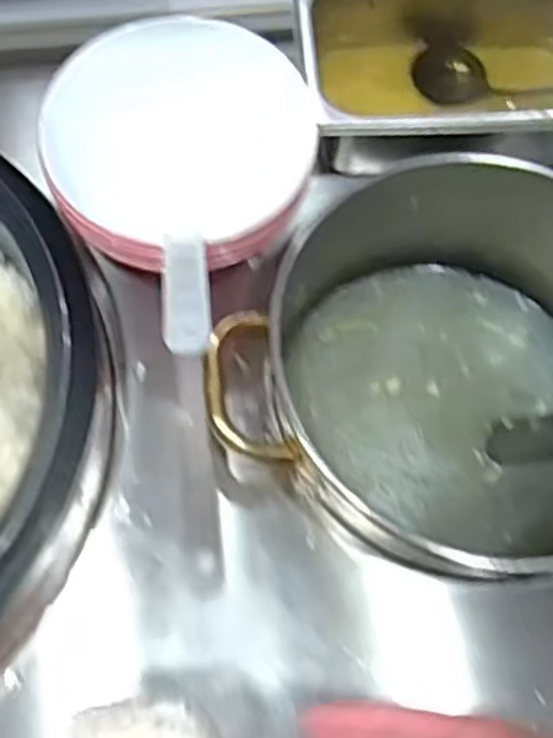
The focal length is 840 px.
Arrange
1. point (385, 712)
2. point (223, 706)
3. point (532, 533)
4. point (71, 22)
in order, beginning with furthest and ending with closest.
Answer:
1. point (71, 22)
2. point (532, 533)
3. point (223, 706)
4. point (385, 712)

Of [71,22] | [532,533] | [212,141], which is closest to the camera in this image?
[212,141]

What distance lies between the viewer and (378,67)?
71.9 cm

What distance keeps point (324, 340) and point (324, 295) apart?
0.045 meters

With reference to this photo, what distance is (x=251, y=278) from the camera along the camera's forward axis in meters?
0.680

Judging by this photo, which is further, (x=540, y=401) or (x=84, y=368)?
(x=540, y=401)

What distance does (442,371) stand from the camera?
0.730 metres

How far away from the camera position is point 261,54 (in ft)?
2.037

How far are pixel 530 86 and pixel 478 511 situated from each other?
0.388 metres

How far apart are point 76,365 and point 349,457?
0.838ft

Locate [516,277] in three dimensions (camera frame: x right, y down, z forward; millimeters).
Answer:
(212, -82, 747)

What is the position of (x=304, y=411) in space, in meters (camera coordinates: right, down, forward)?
(0.024, 0.035, 0.711)

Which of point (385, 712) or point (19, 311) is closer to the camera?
point (385, 712)

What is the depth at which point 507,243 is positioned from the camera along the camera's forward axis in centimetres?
73.1

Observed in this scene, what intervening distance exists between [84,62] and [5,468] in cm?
30.2

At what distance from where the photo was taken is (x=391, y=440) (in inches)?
27.74

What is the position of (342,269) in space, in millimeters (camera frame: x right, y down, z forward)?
(59, -90, 756)

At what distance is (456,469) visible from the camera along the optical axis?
0.702 meters

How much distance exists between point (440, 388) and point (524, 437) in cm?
8.0

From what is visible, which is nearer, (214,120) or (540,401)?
(214,120)

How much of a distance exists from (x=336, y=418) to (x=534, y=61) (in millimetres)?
372

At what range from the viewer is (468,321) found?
74.8 cm

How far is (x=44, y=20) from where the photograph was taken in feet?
2.538
